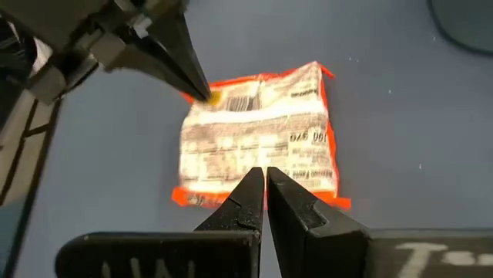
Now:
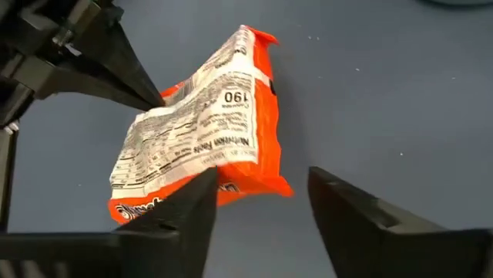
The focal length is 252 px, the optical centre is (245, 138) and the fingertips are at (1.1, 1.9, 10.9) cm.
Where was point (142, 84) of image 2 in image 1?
[196, 74]
